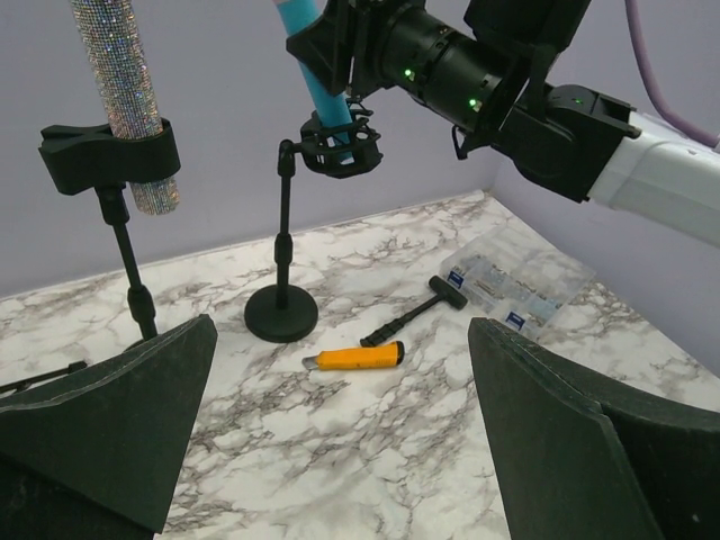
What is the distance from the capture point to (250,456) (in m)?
0.507

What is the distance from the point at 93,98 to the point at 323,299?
1.340 feet

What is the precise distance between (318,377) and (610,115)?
1.484 feet

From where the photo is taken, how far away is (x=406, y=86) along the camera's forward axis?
13.48 inches

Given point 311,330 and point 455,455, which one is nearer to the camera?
point 455,455

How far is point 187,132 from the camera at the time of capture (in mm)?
618

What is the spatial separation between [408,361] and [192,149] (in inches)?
17.37

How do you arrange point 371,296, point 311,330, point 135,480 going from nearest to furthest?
point 135,480, point 311,330, point 371,296

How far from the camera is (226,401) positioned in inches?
21.78

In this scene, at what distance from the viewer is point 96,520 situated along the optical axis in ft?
0.271

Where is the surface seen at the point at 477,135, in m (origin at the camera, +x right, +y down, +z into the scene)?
(0.086, -0.105, 0.330)

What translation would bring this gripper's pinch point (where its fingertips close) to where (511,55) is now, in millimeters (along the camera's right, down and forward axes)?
(107, -167, 147)

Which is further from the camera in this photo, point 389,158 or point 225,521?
point 389,158

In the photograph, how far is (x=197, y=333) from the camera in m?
0.135

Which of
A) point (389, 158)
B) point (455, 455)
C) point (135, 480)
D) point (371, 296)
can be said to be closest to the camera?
point (135, 480)

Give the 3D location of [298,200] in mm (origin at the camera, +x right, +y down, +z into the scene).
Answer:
(-116, -135, 796)

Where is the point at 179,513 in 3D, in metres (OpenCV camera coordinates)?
(-0.190, 0.247, 0.452)

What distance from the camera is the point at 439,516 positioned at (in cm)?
48.8

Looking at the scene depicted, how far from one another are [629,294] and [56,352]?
0.949 m

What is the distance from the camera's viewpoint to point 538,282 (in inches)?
32.24

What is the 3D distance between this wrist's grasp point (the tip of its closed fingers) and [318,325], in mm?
524

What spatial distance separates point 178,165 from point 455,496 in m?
0.460

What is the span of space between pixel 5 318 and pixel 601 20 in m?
1.050

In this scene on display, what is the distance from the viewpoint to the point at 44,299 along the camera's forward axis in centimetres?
62.9

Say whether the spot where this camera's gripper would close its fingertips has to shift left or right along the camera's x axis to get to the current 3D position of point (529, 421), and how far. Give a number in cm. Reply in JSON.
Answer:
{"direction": "right", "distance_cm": 4.4}

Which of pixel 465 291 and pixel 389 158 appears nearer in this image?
pixel 465 291

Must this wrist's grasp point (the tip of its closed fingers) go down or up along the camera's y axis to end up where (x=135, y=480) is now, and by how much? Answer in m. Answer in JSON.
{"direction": "down", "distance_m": 0.027}
